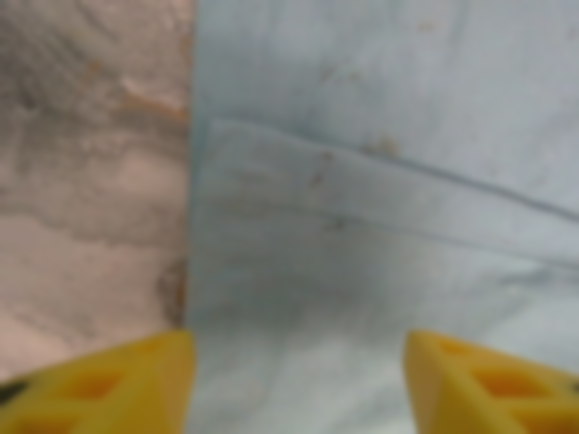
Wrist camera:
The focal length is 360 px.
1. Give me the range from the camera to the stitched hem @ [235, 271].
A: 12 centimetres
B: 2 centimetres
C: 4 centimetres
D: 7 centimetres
A
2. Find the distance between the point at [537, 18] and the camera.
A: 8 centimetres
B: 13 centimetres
B
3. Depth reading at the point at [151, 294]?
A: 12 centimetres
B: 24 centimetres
A
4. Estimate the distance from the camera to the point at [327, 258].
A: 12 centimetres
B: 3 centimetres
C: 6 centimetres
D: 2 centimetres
A
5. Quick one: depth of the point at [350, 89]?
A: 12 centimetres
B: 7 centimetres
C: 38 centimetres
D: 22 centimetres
A
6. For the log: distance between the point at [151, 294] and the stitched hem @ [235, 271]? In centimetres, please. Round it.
3 centimetres.
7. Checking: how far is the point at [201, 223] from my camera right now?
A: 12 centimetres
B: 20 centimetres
A
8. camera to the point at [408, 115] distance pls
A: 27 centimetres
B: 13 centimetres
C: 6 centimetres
B
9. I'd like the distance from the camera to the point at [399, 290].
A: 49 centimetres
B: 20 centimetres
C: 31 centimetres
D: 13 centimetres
D
